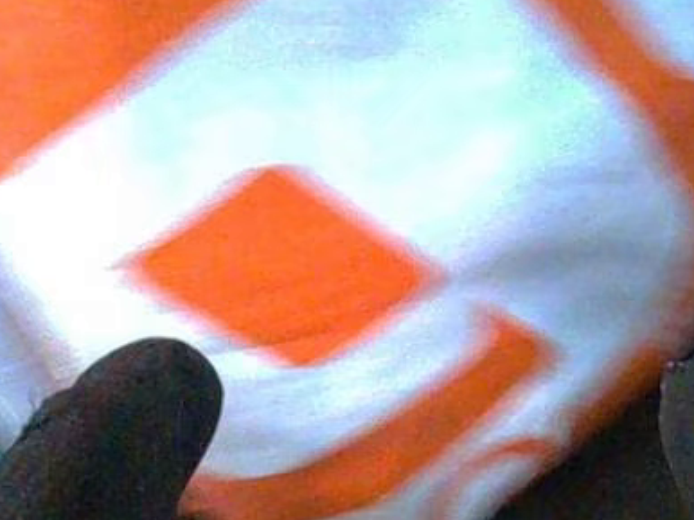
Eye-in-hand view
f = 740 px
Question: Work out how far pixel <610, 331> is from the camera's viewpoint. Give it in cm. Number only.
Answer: 25.8

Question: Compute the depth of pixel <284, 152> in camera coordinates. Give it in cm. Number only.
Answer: 16.7

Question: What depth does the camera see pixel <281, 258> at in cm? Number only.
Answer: 17.8

